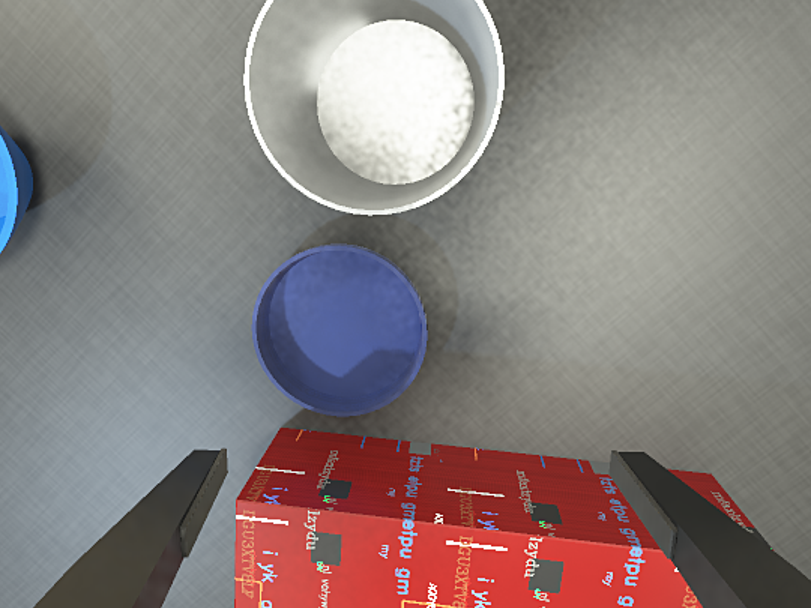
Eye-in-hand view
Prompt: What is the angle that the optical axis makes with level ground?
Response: Approximately 76 degrees.

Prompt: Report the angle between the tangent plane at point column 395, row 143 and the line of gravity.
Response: Approximately 90 degrees.

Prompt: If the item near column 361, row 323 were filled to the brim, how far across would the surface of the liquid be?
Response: Approximately 93 millimetres.

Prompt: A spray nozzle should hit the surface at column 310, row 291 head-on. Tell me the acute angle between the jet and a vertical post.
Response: Approximately 0 degrees.

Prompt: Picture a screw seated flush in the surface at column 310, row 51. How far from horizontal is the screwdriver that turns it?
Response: Approximately 4 degrees.

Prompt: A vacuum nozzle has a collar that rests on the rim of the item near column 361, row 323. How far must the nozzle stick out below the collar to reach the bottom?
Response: Approximately 18 millimetres.

